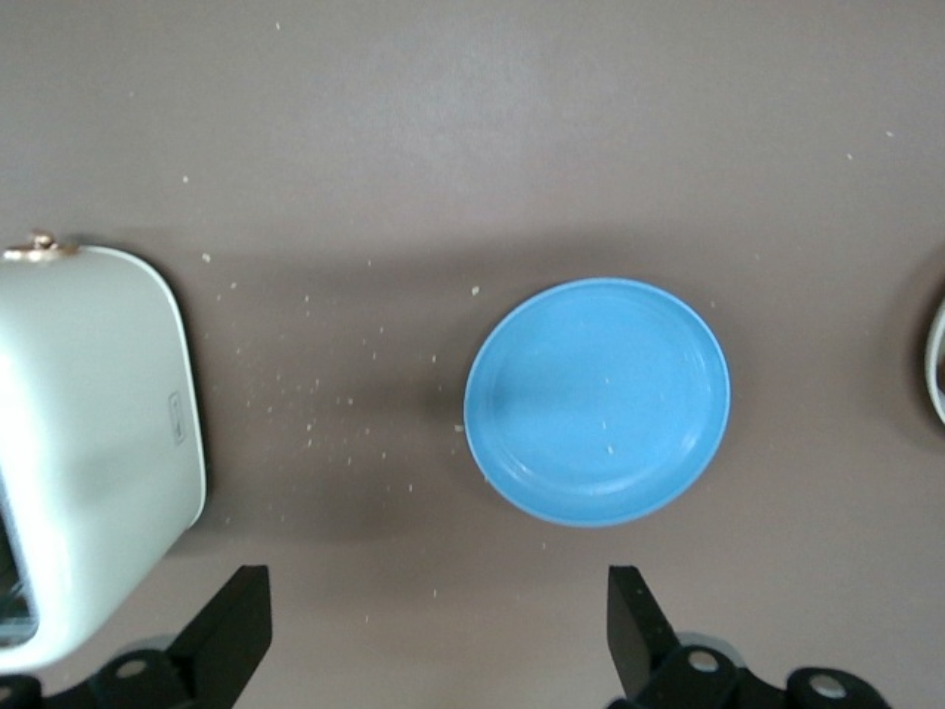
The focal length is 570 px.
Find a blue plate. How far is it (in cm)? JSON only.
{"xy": [598, 395], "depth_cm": 44.3}
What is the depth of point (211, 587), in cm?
50.4
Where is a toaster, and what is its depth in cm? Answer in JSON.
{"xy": [104, 480], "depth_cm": 32.7}
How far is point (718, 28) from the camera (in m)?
0.370
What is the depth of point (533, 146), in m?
0.392
